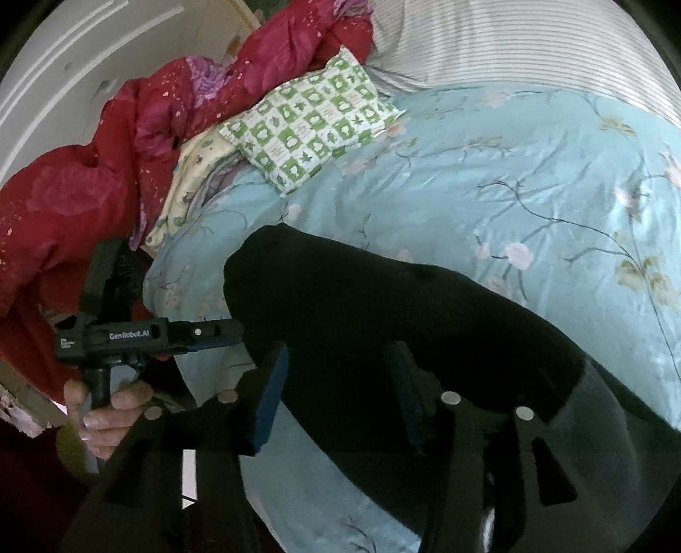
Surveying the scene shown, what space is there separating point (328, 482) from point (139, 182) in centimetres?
55.8

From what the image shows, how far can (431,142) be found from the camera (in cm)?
36.1

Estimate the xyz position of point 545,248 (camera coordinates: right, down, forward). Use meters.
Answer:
(0.178, -0.029, 0.171)

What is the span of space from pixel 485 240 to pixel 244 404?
9.00 inches

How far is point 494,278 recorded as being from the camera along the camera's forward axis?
188 mm

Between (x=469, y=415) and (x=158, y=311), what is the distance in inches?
19.67

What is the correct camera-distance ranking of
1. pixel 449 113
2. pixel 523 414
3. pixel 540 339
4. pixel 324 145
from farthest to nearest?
pixel 324 145, pixel 449 113, pixel 540 339, pixel 523 414

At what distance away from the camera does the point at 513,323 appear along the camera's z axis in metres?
0.127

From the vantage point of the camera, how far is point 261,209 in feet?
1.547

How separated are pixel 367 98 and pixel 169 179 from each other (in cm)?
45.9

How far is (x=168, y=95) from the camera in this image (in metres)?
0.332

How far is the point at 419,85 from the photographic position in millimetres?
470

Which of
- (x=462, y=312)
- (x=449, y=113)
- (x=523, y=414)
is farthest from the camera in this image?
(x=449, y=113)

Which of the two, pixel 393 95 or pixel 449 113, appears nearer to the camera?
pixel 449 113

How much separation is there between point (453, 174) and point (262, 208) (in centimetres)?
34.6

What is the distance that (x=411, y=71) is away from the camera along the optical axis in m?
0.448

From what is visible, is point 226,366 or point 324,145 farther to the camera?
point 324,145

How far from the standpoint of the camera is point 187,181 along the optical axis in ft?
1.479

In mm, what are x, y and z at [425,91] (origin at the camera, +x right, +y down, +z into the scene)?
(205, -447, 469)

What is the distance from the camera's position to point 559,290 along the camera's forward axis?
149 millimetres

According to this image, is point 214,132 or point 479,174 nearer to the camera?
point 479,174

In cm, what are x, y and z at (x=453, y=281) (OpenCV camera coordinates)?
(7.9, 0.0, 16.8)

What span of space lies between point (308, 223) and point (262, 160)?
8.44 inches
